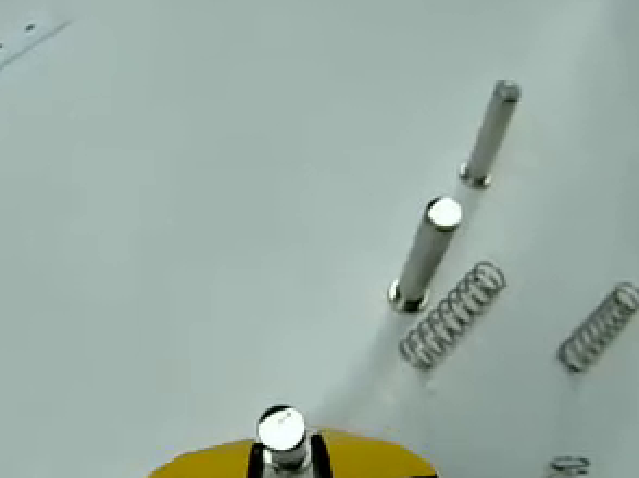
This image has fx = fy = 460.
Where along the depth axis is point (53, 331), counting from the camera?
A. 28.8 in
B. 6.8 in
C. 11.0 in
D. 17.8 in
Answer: B.
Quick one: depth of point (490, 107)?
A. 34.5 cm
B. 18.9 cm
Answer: B.
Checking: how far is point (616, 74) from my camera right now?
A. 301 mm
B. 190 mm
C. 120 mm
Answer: A.
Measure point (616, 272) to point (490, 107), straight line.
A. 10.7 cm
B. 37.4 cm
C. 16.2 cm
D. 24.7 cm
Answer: A.
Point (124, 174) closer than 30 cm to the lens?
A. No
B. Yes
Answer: B.
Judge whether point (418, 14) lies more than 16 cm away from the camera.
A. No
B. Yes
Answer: B.
